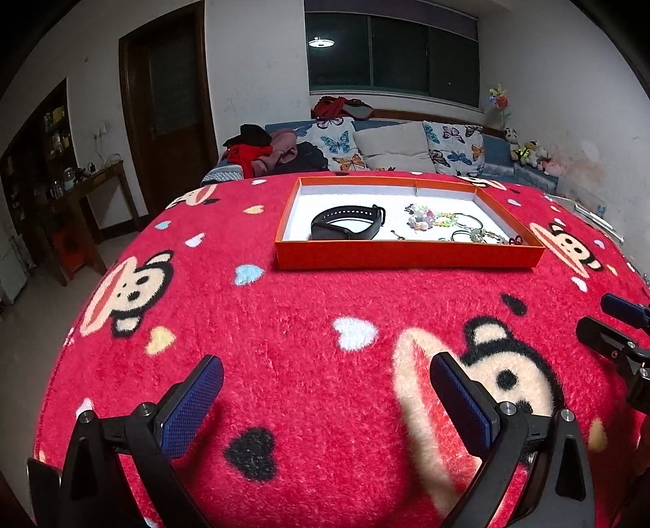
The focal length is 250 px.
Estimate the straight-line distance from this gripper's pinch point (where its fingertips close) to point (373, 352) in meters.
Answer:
0.05

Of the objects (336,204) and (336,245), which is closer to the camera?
(336,245)

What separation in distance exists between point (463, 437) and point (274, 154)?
5.151 feet

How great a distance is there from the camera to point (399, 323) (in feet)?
0.59

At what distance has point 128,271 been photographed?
0.832 feet

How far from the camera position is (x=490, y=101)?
1.60m

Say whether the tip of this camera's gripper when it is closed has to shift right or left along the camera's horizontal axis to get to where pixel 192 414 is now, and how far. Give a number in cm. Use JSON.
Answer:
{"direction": "left", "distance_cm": 5.1}

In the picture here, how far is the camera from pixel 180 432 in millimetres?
66

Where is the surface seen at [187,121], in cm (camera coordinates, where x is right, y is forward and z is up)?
(-123.5, 164.1, 144.2)

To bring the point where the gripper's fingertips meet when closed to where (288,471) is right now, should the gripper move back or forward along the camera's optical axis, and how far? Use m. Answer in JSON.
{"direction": "back", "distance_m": 0.027}

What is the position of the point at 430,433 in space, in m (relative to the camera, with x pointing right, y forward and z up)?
(0.059, 0.115, -0.085)

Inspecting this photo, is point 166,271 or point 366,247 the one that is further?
point 166,271

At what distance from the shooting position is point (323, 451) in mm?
113

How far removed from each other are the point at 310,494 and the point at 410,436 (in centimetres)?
6.3

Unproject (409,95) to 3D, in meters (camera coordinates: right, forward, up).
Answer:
(0.874, 1.954, 1.951)

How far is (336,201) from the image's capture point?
350 millimetres

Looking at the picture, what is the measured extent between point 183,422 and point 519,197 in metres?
0.64

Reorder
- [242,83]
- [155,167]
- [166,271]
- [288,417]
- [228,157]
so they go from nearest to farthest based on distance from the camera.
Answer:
[288,417], [166,271], [228,157], [242,83], [155,167]

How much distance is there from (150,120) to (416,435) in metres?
2.75

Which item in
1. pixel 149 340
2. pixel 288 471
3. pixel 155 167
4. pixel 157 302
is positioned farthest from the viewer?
pixel 155 167

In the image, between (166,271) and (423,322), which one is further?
(166,271)

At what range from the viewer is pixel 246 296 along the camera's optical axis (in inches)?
8.26

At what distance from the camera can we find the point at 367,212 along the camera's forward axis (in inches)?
11.46

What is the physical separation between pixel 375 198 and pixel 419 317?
232 millimetres

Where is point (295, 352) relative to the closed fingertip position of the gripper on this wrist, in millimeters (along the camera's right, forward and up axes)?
(-20, 34, -12)

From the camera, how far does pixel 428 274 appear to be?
0.22 m

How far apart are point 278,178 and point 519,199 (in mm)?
525
